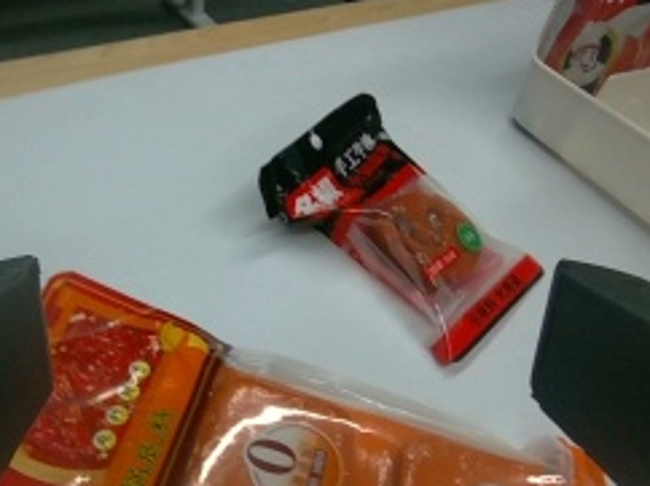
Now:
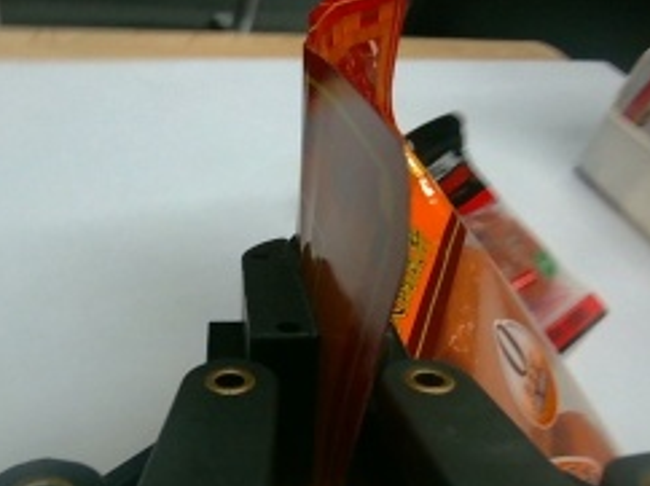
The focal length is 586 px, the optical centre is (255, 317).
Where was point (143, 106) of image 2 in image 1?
[53, 138]
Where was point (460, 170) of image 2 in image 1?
[379, 149]
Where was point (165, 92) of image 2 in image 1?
[74, 119]
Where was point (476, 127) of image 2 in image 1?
[401, 98]
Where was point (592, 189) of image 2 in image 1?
[530, 138]
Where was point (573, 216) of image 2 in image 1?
[509, 172]
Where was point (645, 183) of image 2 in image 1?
[578, 128]
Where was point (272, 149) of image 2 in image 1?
[188, 159]
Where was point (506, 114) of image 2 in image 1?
[437, 72]
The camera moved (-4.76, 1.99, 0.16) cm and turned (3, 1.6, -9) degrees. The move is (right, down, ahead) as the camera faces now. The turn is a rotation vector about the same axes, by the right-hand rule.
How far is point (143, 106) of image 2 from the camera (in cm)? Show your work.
Same point in image 1: (53, 138)
Lens distortion: small
With the camera's turn undone = (53, 138) rotated by (-3, -1.6, 9) degrees = (66, 139)
Disparity in x = 66 − 143 = -77 px
Pixels from centre = 66 − 255 = -189 px
Depth = (focal length × move right − pixels from centre × move ahead) / disparity = (586 × (-4.76) − (-189) × 0.16) / (-77) = (-2789.36 − (-30.24)) / (-77) = -2759.12 / (-77) = 35.8 cm
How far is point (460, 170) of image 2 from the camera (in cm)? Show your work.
Same point in image 1: (379, 149)
Lens distortion: small
With the camera's turn undone = (379, 149) rotated by (-3, -1.6, 9) degrees = (382, 202)
Disparity in x = 382 − 460 = -78 px
Pixels from centre = 382 − 255 = 127 px
Depth = (focal length × move right − pixels from centre × move ahead) / disparity = (586 × (-4.76) − 127 × 0.16) / (-78) = (-2789.36 − 20.32) / (-78) = -2809.68 / (-78) = 36.0 cm
